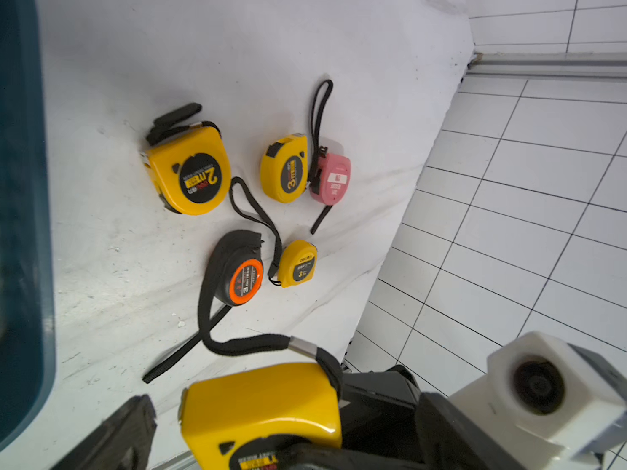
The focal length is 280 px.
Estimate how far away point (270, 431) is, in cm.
10.9
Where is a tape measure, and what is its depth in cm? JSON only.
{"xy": [186, 160], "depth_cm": 20.1}
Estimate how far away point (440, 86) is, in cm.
50.1
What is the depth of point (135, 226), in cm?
22.0
